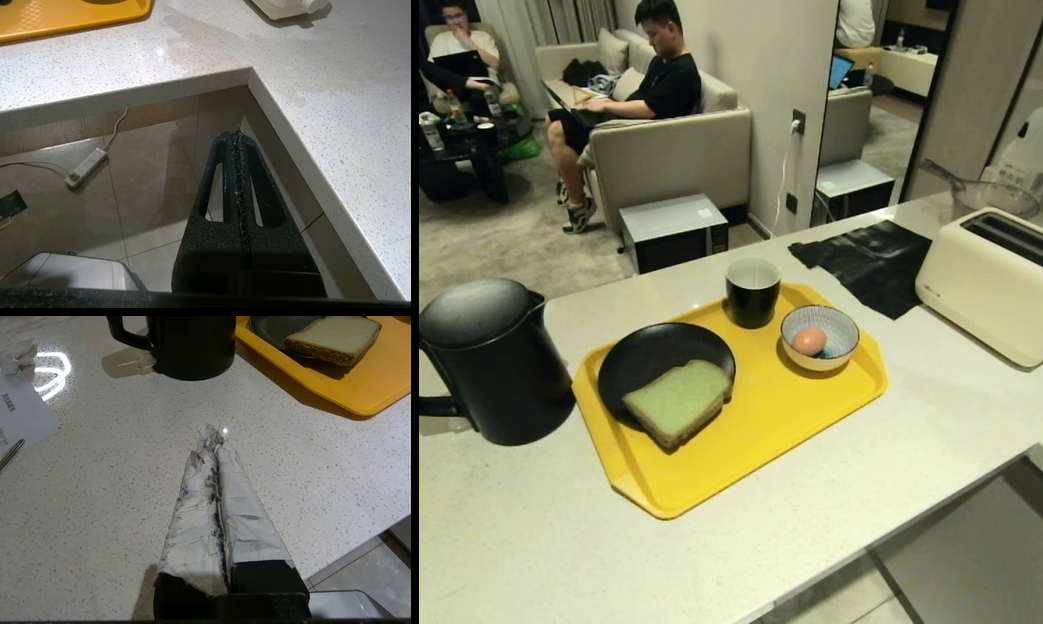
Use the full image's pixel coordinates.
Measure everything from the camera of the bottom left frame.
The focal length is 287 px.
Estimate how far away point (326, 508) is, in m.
0.31
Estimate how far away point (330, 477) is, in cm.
33.0
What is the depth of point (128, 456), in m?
0.37
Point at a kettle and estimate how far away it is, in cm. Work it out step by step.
Pixel: (190, 343)
Edges: (128, 344), (234, 344)
Span in pixels = 234 - 128 = 106 px
Actual span ~ 16.2 cm
Depth = focal length * actual span / span in pixels = 287 * 16.2 / 106 = 43.9 cm
